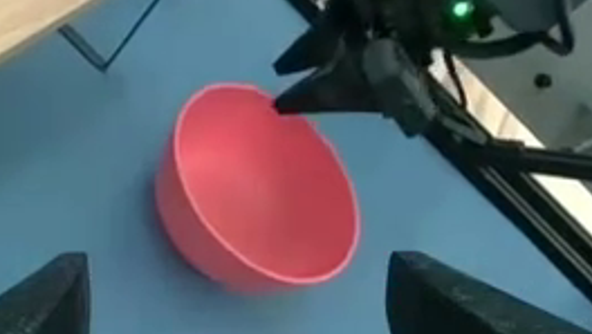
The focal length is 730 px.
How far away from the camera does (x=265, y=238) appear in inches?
20.59

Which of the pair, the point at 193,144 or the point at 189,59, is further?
the point at 189,59

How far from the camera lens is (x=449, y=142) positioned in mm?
834

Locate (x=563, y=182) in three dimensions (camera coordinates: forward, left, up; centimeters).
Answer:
(95.2, -32.1, -1.9)

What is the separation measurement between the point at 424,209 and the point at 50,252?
416 millimetres

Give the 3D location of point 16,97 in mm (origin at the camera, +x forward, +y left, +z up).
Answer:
(506, 204, 51)

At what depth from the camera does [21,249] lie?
44.4 cm

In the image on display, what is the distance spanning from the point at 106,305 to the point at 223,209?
0.370ft

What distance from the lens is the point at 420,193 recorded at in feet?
2.53

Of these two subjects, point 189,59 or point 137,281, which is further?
point 189,59

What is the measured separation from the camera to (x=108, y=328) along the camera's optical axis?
0.46 meters

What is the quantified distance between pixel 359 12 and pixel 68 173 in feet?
0.75

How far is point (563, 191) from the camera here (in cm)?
94.0

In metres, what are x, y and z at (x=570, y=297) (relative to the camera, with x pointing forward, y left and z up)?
(0.845, -0.291, -0.141)

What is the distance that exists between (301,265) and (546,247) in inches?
17.63

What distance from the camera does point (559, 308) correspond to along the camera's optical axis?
82.1 centimetres

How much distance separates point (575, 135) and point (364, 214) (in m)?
2.70

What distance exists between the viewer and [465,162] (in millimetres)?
839

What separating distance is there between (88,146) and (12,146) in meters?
0.06

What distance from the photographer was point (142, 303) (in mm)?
487
